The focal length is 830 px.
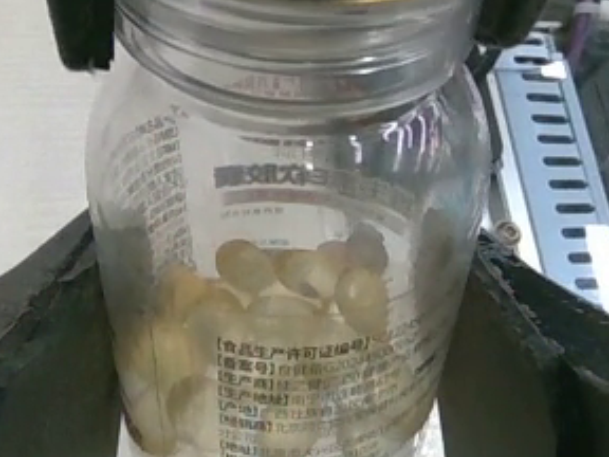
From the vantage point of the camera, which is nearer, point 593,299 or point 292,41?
point 292,41

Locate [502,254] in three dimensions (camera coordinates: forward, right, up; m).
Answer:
(0.118, 0.028, -0.003)

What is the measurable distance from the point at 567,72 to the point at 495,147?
0.06 m

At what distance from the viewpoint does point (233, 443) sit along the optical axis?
111mm

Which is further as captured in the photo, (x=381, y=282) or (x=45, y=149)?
(x=45, y=149)

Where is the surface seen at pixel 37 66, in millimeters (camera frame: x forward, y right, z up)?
(322, -107, 64)

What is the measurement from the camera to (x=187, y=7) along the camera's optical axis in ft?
0.24

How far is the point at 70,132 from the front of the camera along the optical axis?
1.035ft

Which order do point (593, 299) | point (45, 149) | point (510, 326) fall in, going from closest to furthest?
point (510, 326) → point (45, 149) → point (593, 299)

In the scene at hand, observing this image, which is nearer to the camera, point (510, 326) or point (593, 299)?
point (510, 326)

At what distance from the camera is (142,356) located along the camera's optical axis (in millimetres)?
111

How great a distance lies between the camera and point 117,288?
10.7cm

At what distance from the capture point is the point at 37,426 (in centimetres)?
9.2

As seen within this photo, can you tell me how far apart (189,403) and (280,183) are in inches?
1.48

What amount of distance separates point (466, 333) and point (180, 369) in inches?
1.53

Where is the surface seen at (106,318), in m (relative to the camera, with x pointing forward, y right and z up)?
(0.119, -0.028, -0.012)

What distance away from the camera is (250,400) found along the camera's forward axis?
0.344ft

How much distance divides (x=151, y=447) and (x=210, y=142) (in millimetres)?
57

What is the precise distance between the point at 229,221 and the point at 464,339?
0.04 metres

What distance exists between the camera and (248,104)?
7.9 cm

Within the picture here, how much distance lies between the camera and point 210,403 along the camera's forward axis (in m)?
0.11

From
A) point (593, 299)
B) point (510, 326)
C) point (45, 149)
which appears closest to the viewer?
point (510, 326)

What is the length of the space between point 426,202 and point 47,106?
255mm
